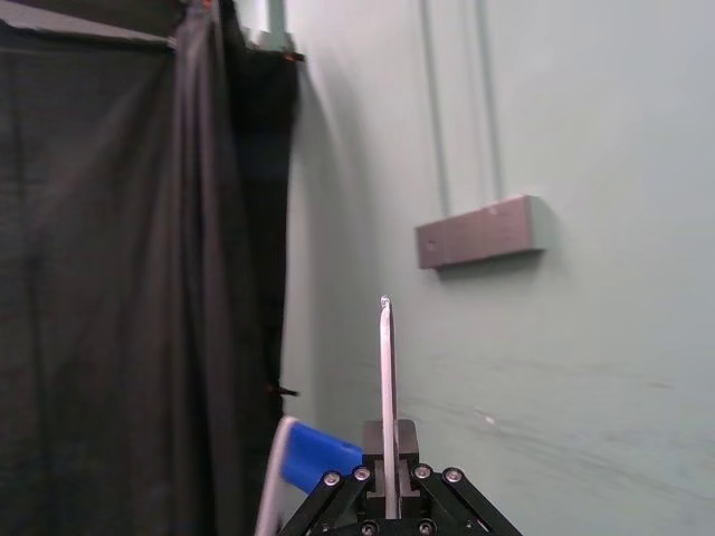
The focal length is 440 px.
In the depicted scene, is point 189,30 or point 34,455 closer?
point 34,455

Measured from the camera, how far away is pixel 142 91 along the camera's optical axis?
3.915 feet

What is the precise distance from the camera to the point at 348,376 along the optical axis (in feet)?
3.91

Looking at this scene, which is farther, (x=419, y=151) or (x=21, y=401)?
(x=21, y=401)

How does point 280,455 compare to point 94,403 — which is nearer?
point 280,455

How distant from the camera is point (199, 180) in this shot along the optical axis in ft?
3.39

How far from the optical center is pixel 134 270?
3.733 ft

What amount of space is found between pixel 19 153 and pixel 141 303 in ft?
1.52

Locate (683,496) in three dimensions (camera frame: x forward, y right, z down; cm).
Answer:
(54.9, 40.4, 27.9)

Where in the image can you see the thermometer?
[385, 401]

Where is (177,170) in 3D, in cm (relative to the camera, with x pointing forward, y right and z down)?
(110.1, -46.4, -26.4)

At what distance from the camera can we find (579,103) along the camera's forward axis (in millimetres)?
643

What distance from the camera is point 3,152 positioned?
1.06 meters

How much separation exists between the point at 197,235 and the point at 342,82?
1.826 feet

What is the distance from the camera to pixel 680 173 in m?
0.54

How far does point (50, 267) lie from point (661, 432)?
1276mm

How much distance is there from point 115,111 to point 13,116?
0.22m

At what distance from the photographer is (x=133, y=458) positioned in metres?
1.06
